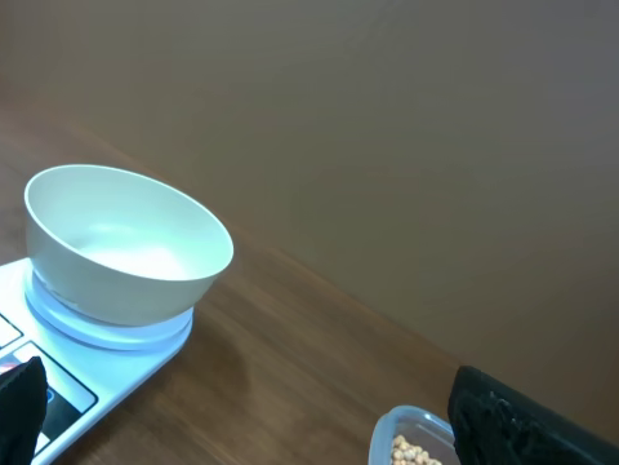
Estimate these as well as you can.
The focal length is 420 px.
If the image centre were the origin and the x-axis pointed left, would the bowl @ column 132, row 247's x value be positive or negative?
positive
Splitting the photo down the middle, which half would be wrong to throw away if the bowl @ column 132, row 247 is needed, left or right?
left
